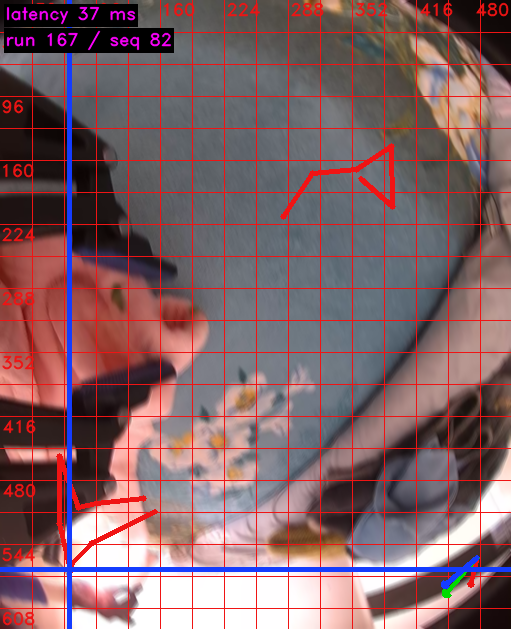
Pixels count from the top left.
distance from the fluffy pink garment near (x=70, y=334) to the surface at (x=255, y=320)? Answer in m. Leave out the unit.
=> 0.109
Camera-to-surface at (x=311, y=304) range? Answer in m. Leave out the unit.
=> 0.155
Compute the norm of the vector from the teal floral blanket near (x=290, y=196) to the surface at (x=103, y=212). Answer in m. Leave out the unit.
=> 0.102
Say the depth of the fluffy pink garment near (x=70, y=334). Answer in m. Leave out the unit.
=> 0.106
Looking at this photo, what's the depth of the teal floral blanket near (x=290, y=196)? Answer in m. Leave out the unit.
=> 0.126
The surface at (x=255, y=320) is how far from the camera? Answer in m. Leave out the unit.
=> 0.153
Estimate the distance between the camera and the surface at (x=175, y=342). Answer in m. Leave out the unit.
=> 0.119
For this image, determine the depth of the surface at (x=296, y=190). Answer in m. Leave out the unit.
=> 0.125
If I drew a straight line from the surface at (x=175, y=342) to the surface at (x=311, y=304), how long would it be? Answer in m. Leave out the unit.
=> 0.089
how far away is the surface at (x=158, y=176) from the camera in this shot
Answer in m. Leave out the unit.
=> 0.116
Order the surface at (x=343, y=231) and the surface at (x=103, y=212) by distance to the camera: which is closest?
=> surface at (x=103, y=212)
